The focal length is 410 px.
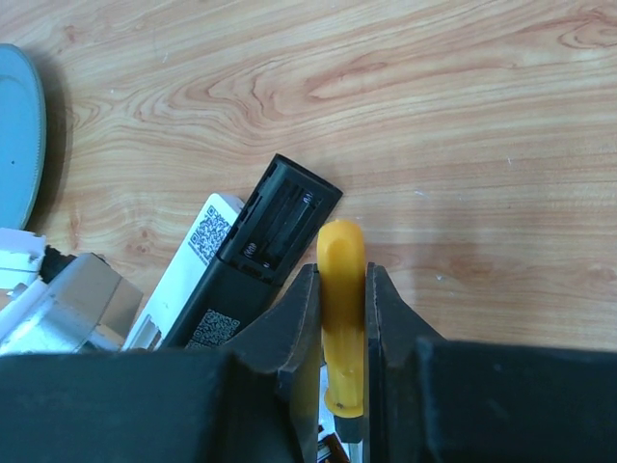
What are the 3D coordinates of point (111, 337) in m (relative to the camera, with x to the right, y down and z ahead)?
(-0.054, 0.029, 0.118)

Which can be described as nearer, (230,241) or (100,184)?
(230,241)

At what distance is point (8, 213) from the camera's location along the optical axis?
15.69 inches

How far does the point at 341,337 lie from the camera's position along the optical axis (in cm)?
13.7

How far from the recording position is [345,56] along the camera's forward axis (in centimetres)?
22.2

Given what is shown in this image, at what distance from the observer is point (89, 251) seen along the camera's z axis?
0.339m

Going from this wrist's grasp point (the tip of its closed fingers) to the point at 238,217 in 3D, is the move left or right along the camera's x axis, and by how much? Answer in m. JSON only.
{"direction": "left", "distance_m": 0.041}

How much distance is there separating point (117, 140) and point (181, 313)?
0.572 ft

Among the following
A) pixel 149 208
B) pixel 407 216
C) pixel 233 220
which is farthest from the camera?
pixel 149 208

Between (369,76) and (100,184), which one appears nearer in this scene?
(369,76)

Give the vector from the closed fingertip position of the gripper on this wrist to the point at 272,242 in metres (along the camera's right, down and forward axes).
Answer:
(-0.024, -0.011, 0.067)

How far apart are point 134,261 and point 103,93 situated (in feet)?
0.482

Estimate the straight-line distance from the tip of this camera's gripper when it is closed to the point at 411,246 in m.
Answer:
0.061

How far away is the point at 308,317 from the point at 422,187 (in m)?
0.116

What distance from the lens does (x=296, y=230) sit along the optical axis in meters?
0.216

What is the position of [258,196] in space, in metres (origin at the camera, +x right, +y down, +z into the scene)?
(-0.024, -0.017, 0.207)

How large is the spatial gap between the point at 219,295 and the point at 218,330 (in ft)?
0.071

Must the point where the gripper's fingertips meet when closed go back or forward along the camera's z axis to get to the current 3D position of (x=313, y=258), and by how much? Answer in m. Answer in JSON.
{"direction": "forward", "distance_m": 0.072}

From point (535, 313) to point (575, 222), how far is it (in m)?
0.040

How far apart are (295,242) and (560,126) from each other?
133mm

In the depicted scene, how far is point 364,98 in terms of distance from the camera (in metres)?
0.213

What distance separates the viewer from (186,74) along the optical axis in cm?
29.3

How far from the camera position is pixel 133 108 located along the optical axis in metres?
0.324

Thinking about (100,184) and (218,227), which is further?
(100,184)

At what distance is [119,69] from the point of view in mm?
339

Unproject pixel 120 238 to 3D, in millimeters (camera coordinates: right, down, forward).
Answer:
(-138, 5, 317)

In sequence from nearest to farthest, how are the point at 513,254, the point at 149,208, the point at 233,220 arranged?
1. the point at 513,254
2. the point at 233,220
3. the point at 149,208
